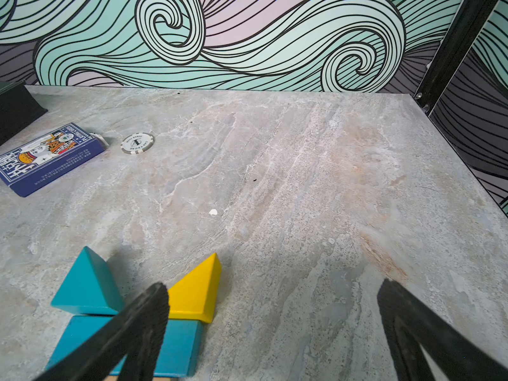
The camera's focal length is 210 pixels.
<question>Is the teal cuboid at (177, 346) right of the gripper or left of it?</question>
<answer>Left</answer>
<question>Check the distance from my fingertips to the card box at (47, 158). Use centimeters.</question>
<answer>30.5 cm</answer>
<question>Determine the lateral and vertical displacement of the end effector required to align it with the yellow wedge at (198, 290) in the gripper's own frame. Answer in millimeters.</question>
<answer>52 mm to the left / 41 mm down</answer>
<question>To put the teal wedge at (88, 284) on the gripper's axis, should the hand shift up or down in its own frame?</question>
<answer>Down</answer>
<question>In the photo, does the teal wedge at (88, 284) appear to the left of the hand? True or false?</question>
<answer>True</answer>
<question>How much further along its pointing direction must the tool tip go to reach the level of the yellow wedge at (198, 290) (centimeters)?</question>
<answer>4.4 cm</answer>
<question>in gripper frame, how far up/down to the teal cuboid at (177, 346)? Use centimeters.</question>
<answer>5.9 cm down</answer>
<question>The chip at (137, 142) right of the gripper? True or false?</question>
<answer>False</answer>
